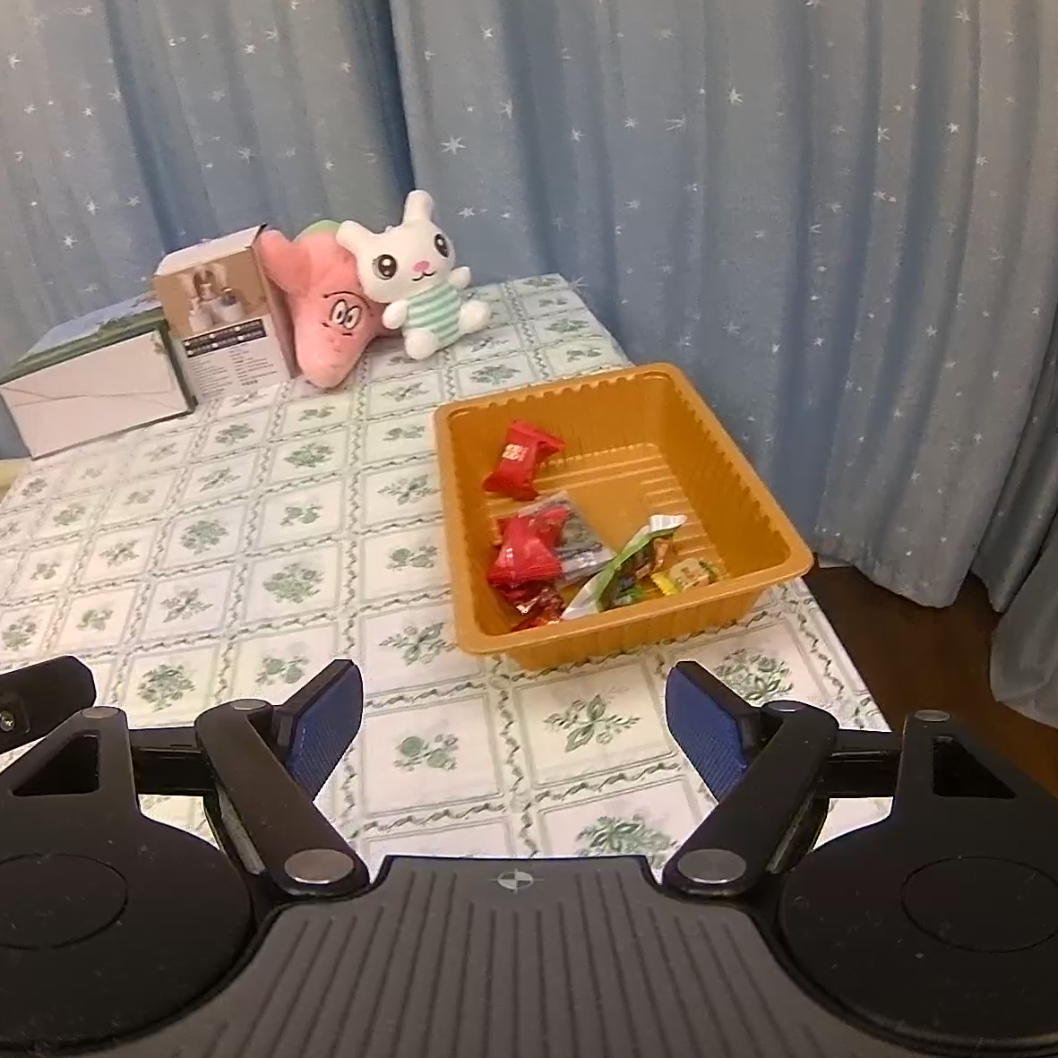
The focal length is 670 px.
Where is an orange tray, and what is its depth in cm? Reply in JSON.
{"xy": [648, 449], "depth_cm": 58.7}
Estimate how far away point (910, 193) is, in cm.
82.8
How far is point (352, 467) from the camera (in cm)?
62.7
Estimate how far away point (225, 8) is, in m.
0.723
